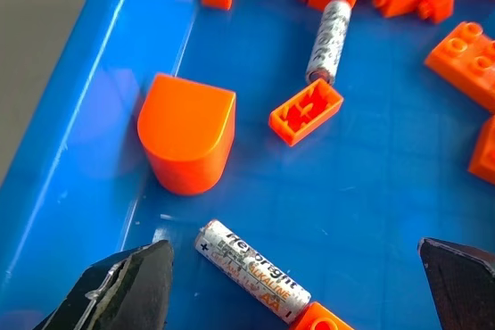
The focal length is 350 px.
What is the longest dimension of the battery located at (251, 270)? 4.6 cm
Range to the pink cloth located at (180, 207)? not in view
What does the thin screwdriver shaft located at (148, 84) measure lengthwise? not in this picture
